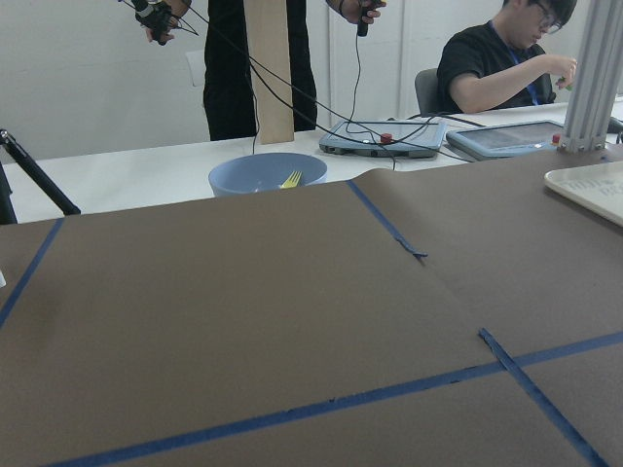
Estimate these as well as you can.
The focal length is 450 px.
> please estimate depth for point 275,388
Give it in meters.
0.323 m.
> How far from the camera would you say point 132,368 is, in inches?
13.7 in.
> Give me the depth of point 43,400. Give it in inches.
12.7 in.
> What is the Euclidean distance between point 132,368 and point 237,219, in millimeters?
262 mm.
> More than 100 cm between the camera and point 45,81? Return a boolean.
True
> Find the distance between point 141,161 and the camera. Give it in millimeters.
1139 mm.
